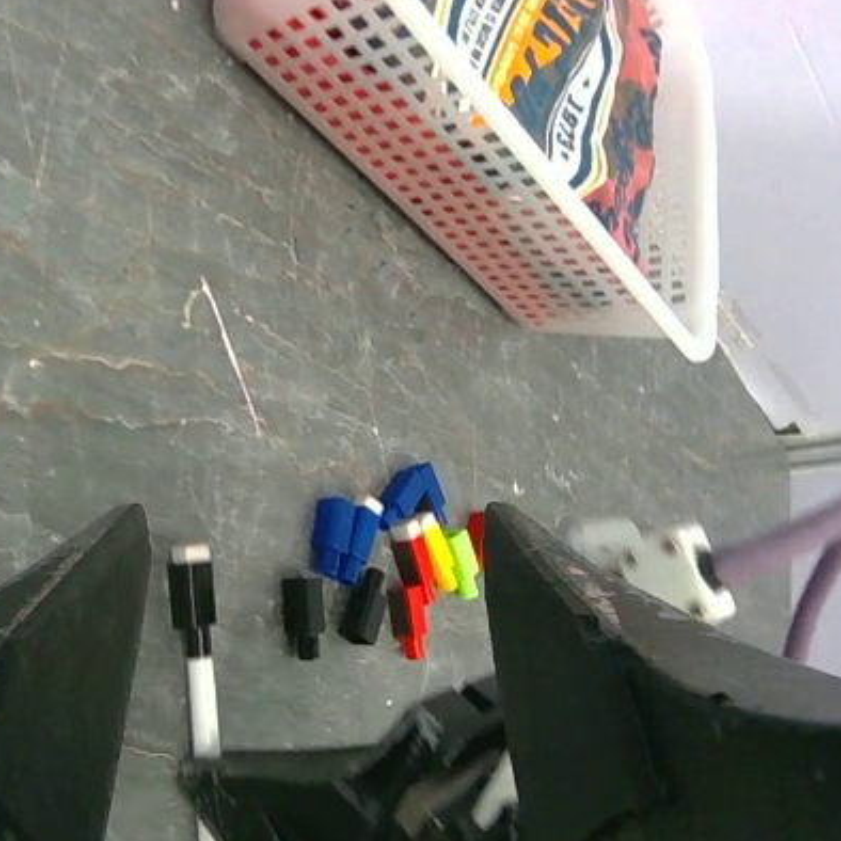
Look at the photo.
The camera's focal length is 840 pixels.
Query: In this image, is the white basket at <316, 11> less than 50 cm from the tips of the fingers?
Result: Yes
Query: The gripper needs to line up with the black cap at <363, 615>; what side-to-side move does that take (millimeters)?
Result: Something like 19 mm to the right.
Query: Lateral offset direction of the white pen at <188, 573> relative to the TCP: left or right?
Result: The white pen at <188, 573>? left.
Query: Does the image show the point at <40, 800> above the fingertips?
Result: No.
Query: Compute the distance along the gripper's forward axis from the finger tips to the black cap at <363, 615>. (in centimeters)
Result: Looks like 8.3 cm.
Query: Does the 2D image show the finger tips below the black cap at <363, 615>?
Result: No.
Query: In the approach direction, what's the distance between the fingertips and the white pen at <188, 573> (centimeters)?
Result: I'd say 6.3 cm.
